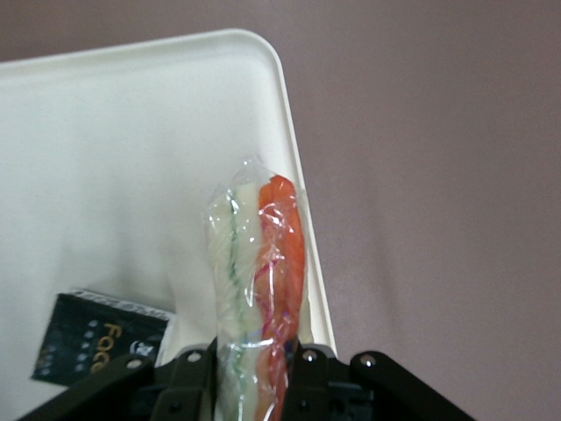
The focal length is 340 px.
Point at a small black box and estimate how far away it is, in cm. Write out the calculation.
Pixel: (102, 340)
Edge pixels: (45, 331), (154, 359)
Size in the image = √((154 - 45)² + (359 - 331)²) = 113 px
True size ≈ 7.2 cm
Depth = focal length × true size / size in the image = 340 × 7.2 / 113 = 21.7 cm
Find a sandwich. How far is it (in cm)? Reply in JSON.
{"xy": [256, 280], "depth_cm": 13.1}
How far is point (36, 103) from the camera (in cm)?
25.0
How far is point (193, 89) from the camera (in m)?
0.259
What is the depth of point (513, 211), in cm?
27.0
